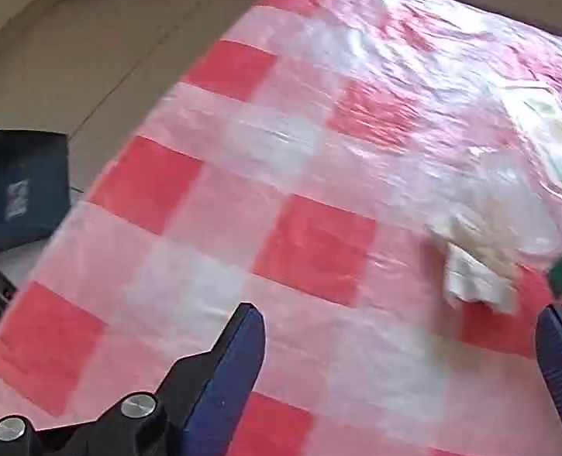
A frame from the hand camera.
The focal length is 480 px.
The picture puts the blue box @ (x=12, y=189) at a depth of 32.1 inches.
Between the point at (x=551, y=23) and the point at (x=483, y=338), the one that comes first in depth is the point at (x=483, y=338).
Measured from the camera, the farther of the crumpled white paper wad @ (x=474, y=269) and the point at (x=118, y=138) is the point at (x=118, y=138).
